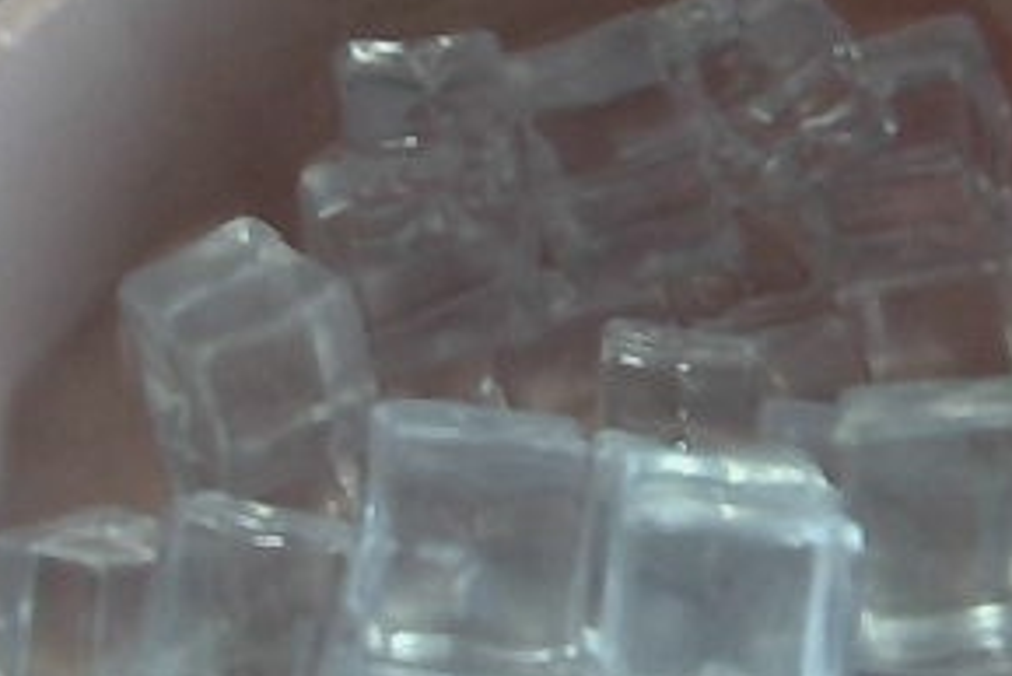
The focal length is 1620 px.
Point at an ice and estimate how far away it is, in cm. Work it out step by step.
Pixel: (726, 625)
Edges: (604, 601), (856, 616)
Size in the image = √((856 - 604)² + (616 - 601)²) = 252 px
Real size ≈ 2.3 cm
Distance = focal length × real size / size in the image = 1620 × 2.3 / 252 = 14.8 cm
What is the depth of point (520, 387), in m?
0.185
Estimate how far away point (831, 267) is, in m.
0.184
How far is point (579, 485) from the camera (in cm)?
16.2
